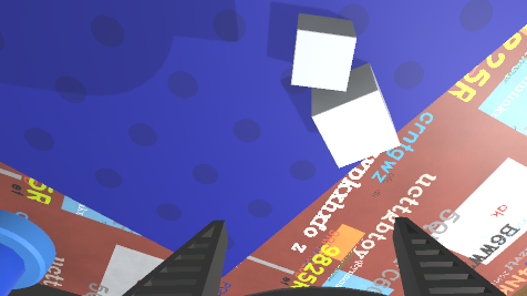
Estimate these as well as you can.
Within 5 cm, is the end effector aimed at the block at pixel <354, 118>?
A) Yes
B) No
Answer:
A)
Is the gap between the fingertips and the block at pixel <323, 52> smaller than 26 cm?
A) Yes
B) No
Answer:
A)
Looking at this frame, how far are the fingertips from pixel <375, 71>?
A) 16.2 cm
B) 134.5 cm
C) 66.4 cm
D) 32.8 cm
Answer:
A)
